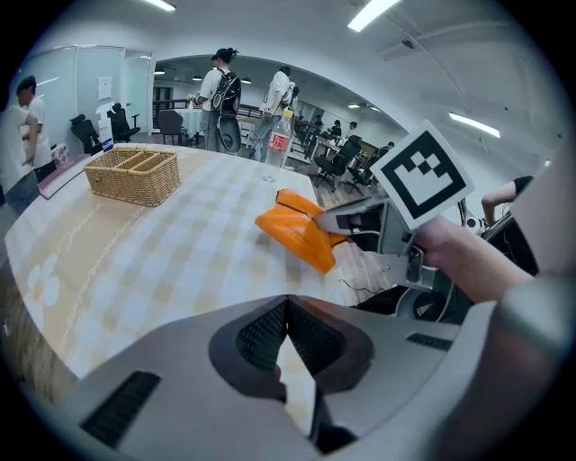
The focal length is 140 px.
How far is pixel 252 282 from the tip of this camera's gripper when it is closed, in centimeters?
12.9

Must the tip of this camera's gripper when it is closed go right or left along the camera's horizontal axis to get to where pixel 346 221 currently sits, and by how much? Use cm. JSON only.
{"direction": "right", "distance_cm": 6.1}

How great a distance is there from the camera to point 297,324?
8.9 centimetres

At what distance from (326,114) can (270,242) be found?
569.8 cm

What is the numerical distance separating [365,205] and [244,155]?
10.085ft

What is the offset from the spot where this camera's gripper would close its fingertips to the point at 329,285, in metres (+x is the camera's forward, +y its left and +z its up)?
(0.143, -0.075, -0.058)

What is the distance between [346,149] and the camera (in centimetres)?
222.6

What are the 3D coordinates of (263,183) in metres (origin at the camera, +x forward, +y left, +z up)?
(0.456, 0.086, 0.163)

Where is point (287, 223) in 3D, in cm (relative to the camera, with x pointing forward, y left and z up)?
(22.5, 0.1, 1.0)

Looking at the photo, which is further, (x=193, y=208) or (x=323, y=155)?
(x=323, y=155)

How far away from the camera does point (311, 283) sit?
247mm

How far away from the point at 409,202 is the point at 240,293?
0.237 metres

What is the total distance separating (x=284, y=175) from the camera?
1.860 feet

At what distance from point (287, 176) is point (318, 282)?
459 millimetres

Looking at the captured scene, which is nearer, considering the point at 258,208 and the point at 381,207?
the point at 381,207

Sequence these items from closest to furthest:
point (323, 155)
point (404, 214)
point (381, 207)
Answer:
1. point (404, 214)
2. point (381, 207)
3. point (323, 155)

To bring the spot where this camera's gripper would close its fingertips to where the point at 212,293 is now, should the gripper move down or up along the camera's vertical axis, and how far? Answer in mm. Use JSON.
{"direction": "down", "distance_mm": 43}

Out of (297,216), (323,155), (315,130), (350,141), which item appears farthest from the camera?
(315,130)

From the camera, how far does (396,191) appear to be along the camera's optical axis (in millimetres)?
94

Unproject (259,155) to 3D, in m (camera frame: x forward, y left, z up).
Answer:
(1.974, 0.446, 1.182)

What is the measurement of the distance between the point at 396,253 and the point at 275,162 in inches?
17.51

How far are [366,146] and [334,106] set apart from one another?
190.0 cm

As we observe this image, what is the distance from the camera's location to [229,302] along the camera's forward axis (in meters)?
0.180

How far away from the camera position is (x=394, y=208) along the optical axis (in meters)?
0.100

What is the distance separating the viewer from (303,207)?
0.227 meters

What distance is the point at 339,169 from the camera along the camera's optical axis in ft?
7.793

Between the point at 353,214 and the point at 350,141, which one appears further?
the point at 350,141
